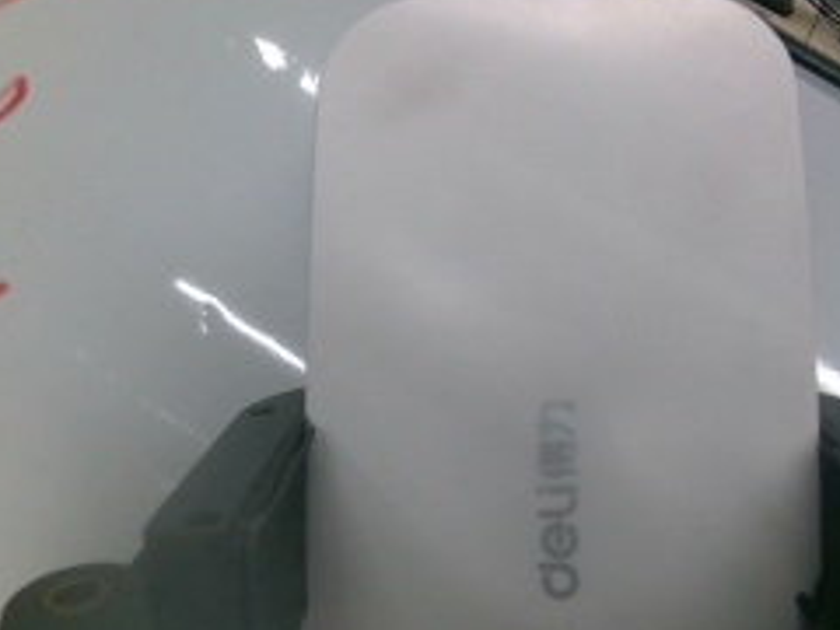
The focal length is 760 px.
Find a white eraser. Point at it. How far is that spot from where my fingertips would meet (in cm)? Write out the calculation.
Where the fingertips would meet: pixel (541, 439), depth ≈ 11.2 cm
White eraser: pixel (561, 390), depth ≈ 8.9 cm
Ahead = object depth − fingertip depth = 8.9 − 11.2 = -2.3 cm
Right of the fingertips ≈ 0.1 cm
Down from the fingertips ≈ -0.7 cm
Total distance = √(ahead² + right² + down²) = √((-2.3)² + 0.1² + (-0.7)²) = 2.4 cm
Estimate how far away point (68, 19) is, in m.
0.136
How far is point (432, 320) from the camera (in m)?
0.091
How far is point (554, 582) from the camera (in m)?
0.087
